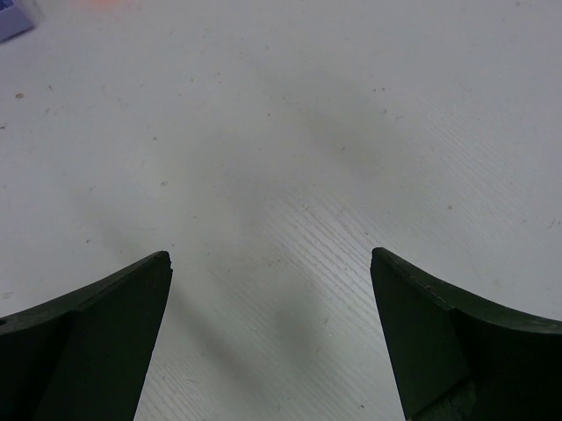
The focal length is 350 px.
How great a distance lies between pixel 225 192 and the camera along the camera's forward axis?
0.798 feet

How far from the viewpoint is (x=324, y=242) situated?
0.238 metres

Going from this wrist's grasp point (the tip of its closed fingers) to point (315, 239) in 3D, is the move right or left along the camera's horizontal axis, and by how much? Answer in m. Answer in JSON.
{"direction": "right", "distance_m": 0.028}

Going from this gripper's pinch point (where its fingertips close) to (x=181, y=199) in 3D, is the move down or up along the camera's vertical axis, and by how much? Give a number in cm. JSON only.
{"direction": "up", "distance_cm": 2.9}

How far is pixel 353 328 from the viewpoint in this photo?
0.227 meters

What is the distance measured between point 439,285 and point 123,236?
0.672ft

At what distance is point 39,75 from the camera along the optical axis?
25.6 cm

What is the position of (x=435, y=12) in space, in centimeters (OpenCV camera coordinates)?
(12.5, -16.3, 28.0)

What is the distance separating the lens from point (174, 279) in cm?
23.0

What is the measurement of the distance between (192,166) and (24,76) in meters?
0.146

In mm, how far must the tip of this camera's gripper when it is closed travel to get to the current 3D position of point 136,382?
67

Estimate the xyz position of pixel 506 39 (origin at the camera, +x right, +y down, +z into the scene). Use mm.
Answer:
(180, -141, 277)

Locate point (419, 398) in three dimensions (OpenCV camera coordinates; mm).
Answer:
(38, 52, 97)

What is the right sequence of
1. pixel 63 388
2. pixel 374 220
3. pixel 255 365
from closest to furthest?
pixel 63 388 < pixel 255 365 < pixel 374 220

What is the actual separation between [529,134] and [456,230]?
9.8 centimetres

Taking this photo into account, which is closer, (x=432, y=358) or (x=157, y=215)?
(x=432, y=358)

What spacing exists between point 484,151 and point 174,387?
10.68 inches

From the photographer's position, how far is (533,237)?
0.801 feet

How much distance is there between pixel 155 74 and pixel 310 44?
12.1 centimetres

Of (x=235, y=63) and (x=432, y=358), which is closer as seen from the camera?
(x=432, y=358)

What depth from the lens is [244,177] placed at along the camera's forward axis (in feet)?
0.807

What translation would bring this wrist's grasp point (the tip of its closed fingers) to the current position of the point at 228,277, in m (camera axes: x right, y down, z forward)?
(-0.031, 0.024, 0.082)

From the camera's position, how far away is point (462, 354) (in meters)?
0.072

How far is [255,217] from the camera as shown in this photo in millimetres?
240

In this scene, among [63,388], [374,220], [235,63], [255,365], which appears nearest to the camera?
[63,388]

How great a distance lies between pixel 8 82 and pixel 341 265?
277mm

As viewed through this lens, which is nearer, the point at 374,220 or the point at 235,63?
the point at 374,220
